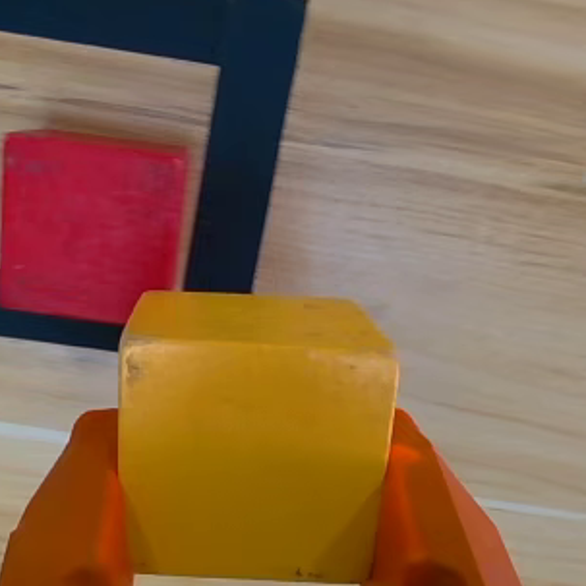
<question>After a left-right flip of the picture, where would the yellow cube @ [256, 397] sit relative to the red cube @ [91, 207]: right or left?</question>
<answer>Left</answer>
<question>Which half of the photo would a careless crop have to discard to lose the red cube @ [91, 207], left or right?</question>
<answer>Left</answer>
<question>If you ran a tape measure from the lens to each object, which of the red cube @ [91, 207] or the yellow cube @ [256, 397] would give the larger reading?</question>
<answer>The red cube</answer>
